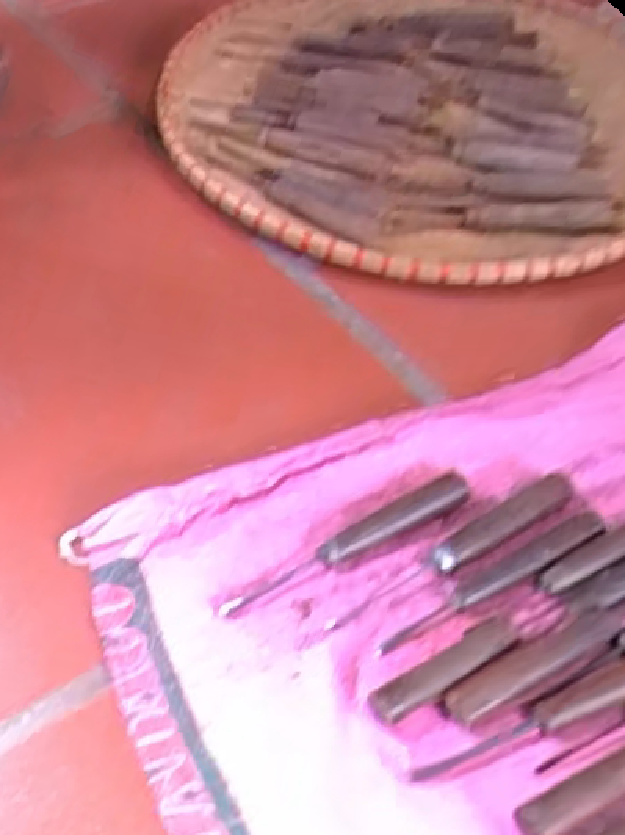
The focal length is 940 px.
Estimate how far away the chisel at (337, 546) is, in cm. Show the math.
Edges: (219, 607), (467, 482)
Real size: about 17.0 cm
Apparent size = sqrt((467 - 219)^2 + (607 - 482)^2) = 278 px
Distance from the camera = focal length * real size / apparent size = 940 * 17.0 / 278 = 57.5 cm
